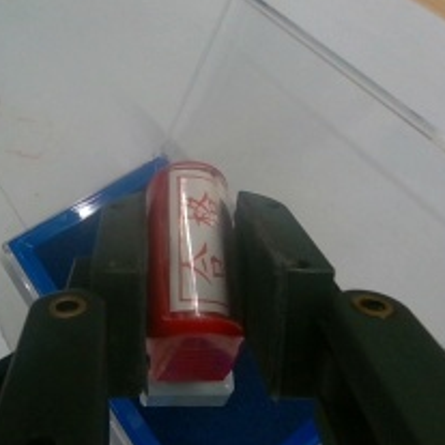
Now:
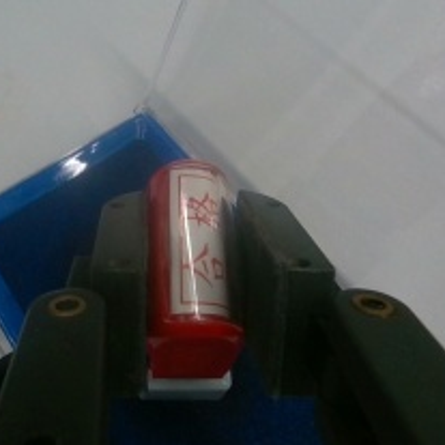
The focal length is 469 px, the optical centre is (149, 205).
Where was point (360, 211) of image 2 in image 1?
[329, 237]
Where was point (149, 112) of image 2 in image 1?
[165, 157]
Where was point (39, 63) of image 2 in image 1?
[75, 113]
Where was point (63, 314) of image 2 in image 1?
on the gripper
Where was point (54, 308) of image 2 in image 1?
on the gripper
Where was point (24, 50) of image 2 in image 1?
[62, 102]
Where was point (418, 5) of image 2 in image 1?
[380, 71]
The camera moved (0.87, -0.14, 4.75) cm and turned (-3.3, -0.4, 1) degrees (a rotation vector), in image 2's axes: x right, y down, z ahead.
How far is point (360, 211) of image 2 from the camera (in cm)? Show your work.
Same point in image 1: (329, 237)
Lens distortion: small
Without the rotation = (329, 237) rotated by (3.3, 0.4, -1) degrees = (333, 207)
Parallax in x = 333 - 360 = -27 px
Pixels from centre = 333 - 149 = 184 px
Depth = (focal length · move right - pixels from centre · move ahead) / parallax = (469 · 0.87 - 184 · 4.75) / (-27) = (408.03 - 874) / (-27) = -465.97 / (-27) = 17.3 cm
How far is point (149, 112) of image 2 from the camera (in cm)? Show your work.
Same point in image 1: (165, 157)
Lens distortion: small
Without the rotation = (165, 157) rotated by (3.3, 0.4, -1) degrees = (167, 129)
Parallax in x = 167 - 149 = 18 px
Pixels from centre = 167 - 149 = 18 px
Depth = (focal length · move right - pixels from centre · move ahead) / parallax = (469 · 0.87 - 18 · 4.75) / 18 = (408.03 - 85.5) / 18 = 322.53 / 18 = 17.9 cm
